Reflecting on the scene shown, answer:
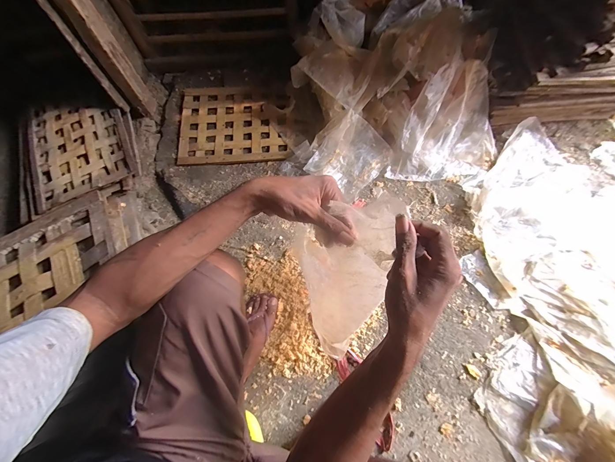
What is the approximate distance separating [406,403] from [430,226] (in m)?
0.597

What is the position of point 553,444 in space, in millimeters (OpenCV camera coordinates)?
(562, 489, 603)

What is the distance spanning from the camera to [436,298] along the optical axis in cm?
27.2

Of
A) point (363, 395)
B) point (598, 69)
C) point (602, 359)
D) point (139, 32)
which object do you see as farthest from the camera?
point (139, 32)

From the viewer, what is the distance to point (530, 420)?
63.2cm

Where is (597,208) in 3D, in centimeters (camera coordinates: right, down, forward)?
(95.6, -7.4, 86.9)

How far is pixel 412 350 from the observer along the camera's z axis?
11.08 inches

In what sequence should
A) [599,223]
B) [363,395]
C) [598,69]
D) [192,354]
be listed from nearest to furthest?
1. [363,395]
2. [192,354]
3. [598,69]
4. [599,223]

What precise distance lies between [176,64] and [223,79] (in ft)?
0.818

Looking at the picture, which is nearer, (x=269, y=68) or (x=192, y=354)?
(x=192, y=354)

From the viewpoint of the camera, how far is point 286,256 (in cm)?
85.8

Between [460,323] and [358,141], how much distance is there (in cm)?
69.1

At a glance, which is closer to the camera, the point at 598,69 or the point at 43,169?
the point at 598,69

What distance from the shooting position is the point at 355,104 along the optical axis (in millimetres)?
934

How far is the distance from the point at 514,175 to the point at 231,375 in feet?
3.591

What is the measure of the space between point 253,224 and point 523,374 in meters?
0.878

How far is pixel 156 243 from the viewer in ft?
1.022

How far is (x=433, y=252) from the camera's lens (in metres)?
0.284

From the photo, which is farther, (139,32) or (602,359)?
(139,32)

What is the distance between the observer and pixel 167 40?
1.222 meters

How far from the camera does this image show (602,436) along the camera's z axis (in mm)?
580

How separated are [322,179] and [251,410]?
660mm

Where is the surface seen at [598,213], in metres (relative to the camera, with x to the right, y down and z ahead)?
(0.945, -0.055, 0.857)
